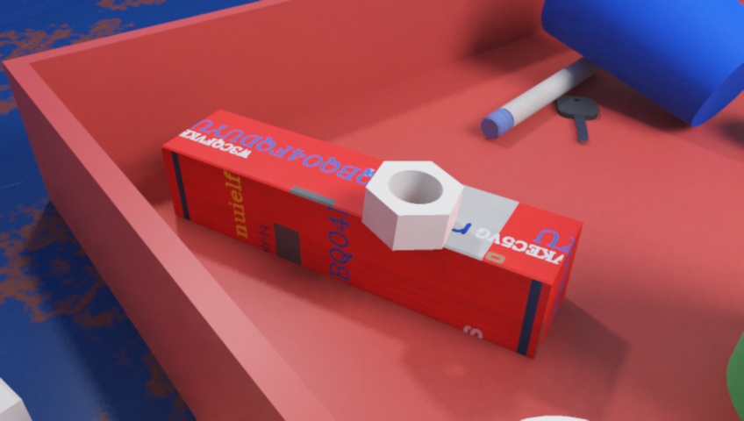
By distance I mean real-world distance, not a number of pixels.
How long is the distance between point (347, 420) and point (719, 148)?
0.279 meters

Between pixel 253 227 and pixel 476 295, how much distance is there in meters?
0.107

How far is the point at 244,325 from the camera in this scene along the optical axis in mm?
169

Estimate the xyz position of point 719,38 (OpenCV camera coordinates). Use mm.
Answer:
(187, -93, 355)

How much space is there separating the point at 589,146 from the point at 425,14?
137 mm

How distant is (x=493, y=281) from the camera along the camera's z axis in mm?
242

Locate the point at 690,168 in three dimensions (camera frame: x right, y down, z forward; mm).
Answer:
(175, -23, 363)

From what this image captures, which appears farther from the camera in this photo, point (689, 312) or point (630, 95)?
point (630, 95)

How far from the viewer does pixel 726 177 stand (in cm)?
35.6

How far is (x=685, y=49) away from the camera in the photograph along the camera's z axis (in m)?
0.362

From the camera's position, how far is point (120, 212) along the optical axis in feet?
0.679

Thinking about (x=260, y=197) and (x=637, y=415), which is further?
(x=260, y=197)

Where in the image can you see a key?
[578, 113]

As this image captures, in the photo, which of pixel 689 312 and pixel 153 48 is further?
pixel 153 48

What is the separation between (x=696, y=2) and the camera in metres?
0.362

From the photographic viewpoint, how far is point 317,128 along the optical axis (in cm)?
39.4

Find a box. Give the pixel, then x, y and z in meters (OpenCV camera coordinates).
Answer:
(325, 233), at (-0.019, 0.010, 0.274)

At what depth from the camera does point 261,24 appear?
0.358 meters

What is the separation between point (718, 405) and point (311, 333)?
0.499ft
